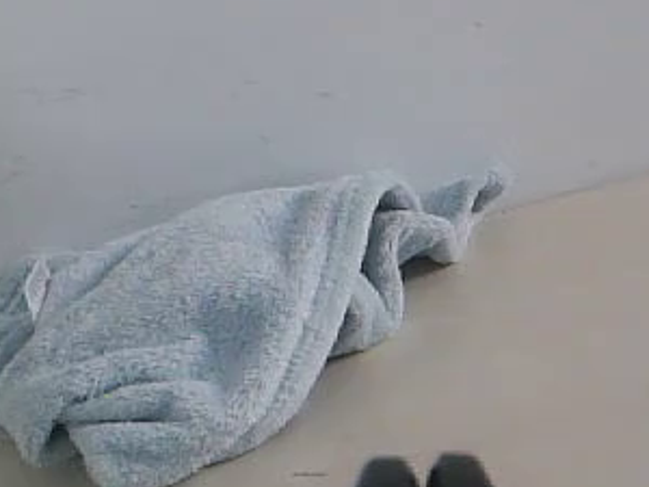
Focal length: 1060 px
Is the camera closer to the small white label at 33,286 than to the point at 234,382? Nope.
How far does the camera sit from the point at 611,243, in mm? 597 millimetres.
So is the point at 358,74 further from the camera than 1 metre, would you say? Nope.
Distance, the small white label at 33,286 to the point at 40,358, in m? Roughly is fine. 0.15 metres.
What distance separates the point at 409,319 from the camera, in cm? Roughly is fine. 59 centimetres.
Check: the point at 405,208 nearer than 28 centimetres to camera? Nope.
